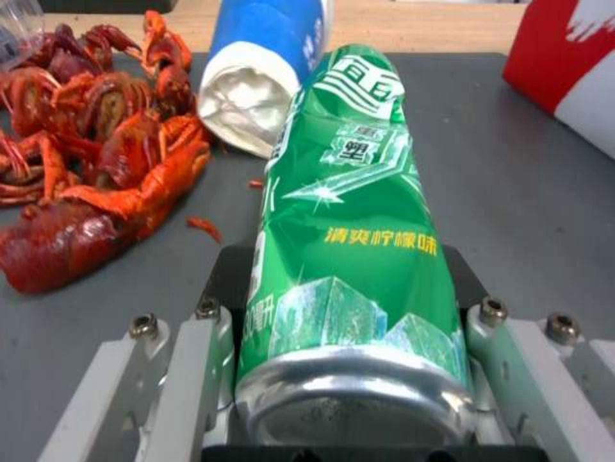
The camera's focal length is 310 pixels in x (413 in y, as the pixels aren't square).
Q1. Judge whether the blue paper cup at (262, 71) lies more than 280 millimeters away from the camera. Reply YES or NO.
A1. NO

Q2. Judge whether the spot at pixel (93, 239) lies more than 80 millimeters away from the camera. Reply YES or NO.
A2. YES

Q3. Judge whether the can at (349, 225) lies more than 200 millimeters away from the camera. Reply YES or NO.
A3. NO

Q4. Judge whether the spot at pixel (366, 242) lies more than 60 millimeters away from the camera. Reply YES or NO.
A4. YES

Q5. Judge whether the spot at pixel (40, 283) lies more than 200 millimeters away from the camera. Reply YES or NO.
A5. NO

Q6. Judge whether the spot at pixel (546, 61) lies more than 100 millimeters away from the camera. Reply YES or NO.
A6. YES

